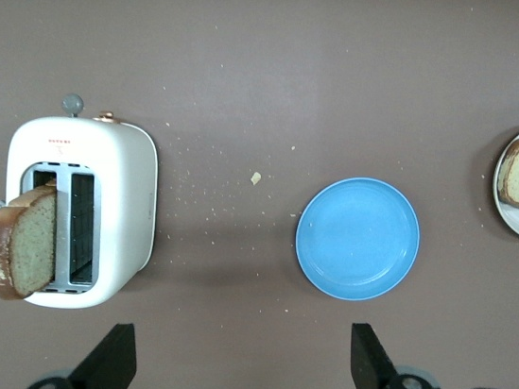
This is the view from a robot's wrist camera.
The gripper's remaining advance to be level with the toaster at (101, 160) is 249 millimeters.
To point right at the toaster at (101, 160), I need to shift 175 millimeters to the left and 77 millimeters up.
